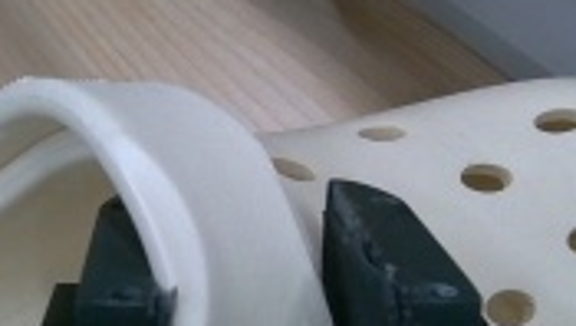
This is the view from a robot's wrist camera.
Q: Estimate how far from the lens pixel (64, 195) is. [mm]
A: 120 millimetres.
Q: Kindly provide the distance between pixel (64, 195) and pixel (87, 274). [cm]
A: 4.6 centimetres.
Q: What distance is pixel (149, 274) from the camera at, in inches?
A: 3.1 inches.
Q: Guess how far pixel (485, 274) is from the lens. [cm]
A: 10.8 centimetres.
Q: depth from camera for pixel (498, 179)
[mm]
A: 128 millimetres.
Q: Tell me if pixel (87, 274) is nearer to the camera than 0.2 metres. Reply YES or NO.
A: YES.
